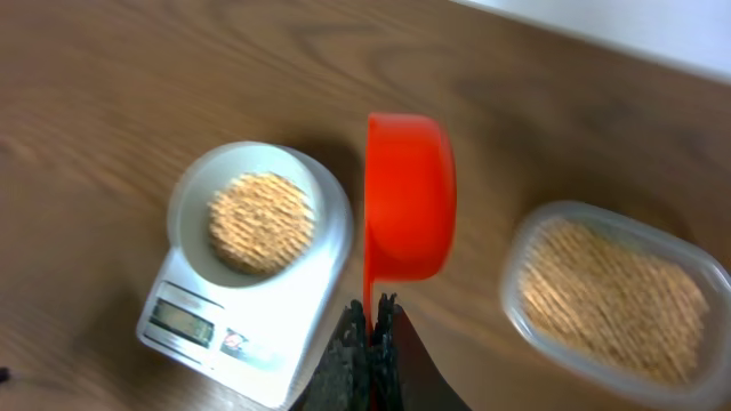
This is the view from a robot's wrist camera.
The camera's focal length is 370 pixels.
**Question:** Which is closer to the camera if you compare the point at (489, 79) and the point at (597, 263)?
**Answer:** point at (597, 263)

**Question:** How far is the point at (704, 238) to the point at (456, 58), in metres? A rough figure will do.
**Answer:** 0.30

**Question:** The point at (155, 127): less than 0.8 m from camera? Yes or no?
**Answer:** yes

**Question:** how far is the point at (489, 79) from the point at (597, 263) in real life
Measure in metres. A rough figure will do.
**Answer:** 0.21

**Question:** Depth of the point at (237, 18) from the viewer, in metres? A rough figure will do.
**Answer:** 0.43

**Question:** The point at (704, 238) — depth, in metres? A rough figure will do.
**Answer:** 0.35

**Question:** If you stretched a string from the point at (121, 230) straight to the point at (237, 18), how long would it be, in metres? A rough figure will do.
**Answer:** 0.27

